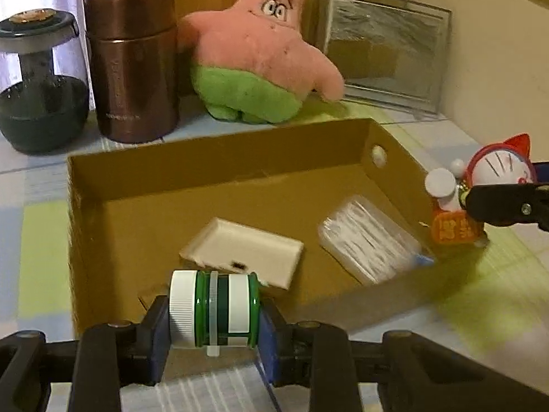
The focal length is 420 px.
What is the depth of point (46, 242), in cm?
37.8
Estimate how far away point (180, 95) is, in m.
0.587
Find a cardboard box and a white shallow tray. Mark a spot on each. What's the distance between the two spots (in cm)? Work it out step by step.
Cardboard box: pixel (142, 203), depth ≈ 42.5 cm
White shallow tray: pixel (222, 246), depth ≈ 38.0 cm
Offset in the image plane ≈ 9.1 cm
Depth offset = 42.5 - 38.0 = 4.5 cm
Total distance = sqrt(offset in the image plane^2 + depth offset^2) = sqrt(9.1^2 + 4.5^2) = 10.2 cm
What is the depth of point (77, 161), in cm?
38.4
